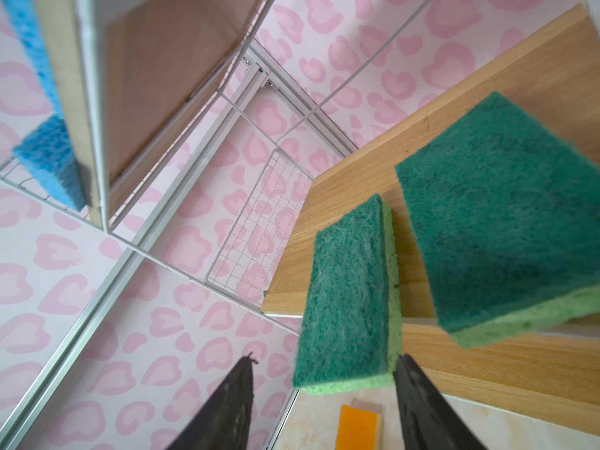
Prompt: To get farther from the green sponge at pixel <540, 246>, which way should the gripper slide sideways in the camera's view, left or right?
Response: left

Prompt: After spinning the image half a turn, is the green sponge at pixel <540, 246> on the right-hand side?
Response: no

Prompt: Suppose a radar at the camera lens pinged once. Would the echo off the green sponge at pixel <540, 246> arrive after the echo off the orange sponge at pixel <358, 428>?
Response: no

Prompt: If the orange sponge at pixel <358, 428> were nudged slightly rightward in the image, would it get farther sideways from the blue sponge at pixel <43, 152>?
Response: yes

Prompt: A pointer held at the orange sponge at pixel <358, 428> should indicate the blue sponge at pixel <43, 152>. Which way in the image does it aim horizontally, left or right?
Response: left

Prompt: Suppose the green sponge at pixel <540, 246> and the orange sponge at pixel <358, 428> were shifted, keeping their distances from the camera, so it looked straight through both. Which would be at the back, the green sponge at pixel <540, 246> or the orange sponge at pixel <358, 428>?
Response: the orange sponge

